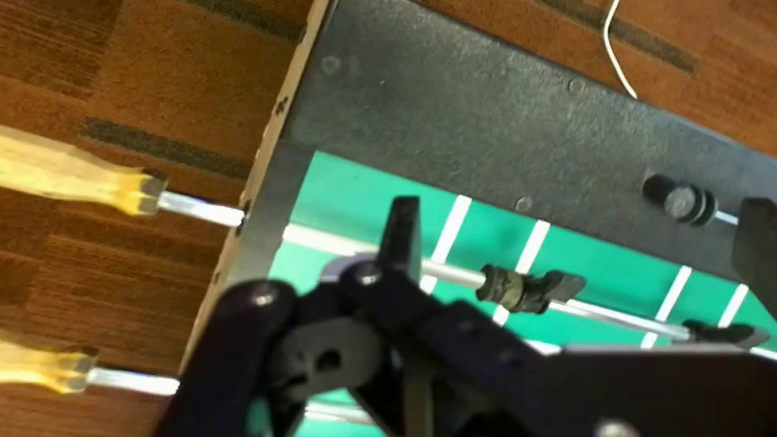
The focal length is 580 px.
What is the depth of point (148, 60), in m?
1.19
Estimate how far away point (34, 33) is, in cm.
112.5
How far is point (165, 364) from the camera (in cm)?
140.3
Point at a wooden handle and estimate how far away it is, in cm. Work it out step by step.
Position in the image: (4, 157)
Opposite edges: (48, 197), (62, 142)
Span in the image = √((62 - 48)² + (197 - 142)²) = 57 px
Real span ≈ 3.6 cm
Distance = focal length × real span / span in the image = 580 × 3.6 / 57 = 36.6 cm
